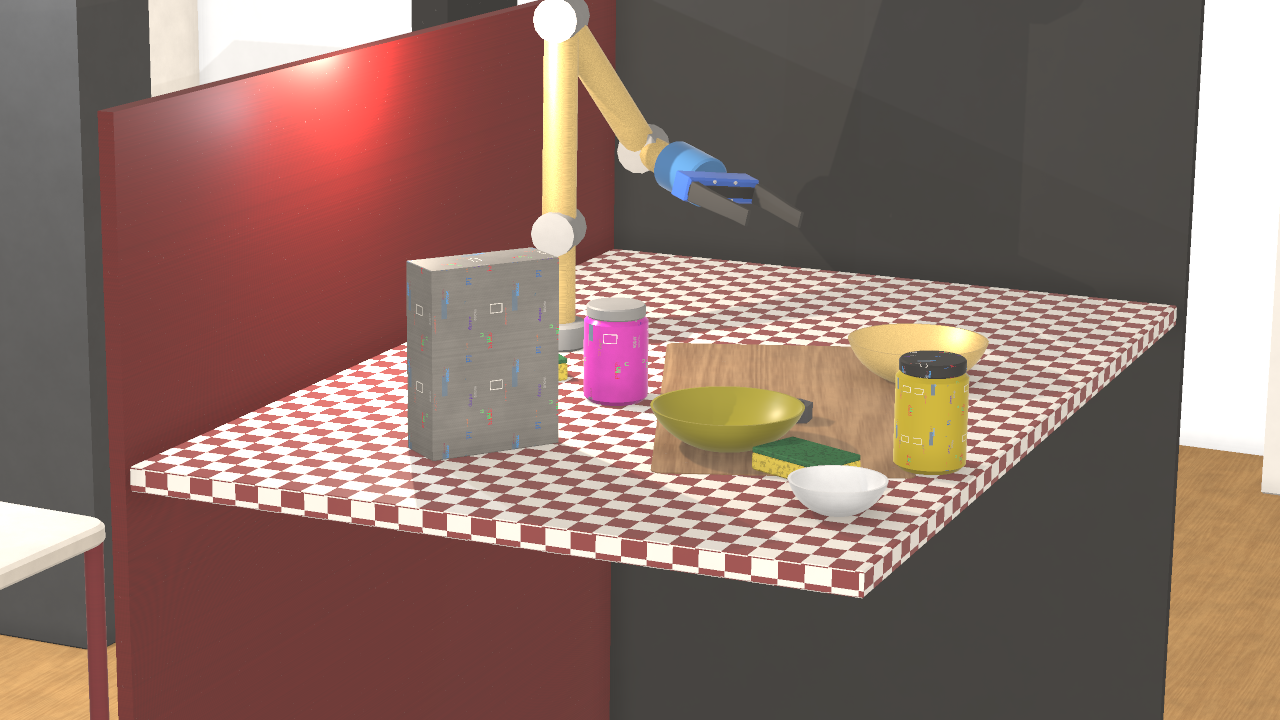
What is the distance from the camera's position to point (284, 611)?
11.775ft

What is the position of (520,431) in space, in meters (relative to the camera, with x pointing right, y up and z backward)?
(-0.136, -0.081, -3.318)

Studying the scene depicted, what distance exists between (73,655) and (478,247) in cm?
142.4

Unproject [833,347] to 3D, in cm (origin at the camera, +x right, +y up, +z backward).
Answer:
(25.2, 1.6, -380.4)

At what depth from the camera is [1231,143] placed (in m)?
6.17

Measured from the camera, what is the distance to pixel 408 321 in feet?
10.77

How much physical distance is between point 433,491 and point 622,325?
42.6cm

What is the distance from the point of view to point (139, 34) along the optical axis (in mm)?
4917

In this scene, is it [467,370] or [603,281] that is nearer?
[467,370]

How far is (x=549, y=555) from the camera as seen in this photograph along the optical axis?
4.30 metres

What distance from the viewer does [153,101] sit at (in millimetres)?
3202

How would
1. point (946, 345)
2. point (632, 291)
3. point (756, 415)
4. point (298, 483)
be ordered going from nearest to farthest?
point (298, 483)
point (756, 415)
point (946, 345)
point (632, 291)

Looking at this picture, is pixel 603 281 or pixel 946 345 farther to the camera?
pixel 603 281

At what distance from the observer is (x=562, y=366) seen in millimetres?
3619

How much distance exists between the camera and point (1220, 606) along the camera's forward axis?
5.31m

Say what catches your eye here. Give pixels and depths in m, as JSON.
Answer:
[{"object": "box", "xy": [482, 352], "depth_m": 3.271}]

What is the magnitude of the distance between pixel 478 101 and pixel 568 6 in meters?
0.32

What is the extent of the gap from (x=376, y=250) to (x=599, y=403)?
395 millimetres
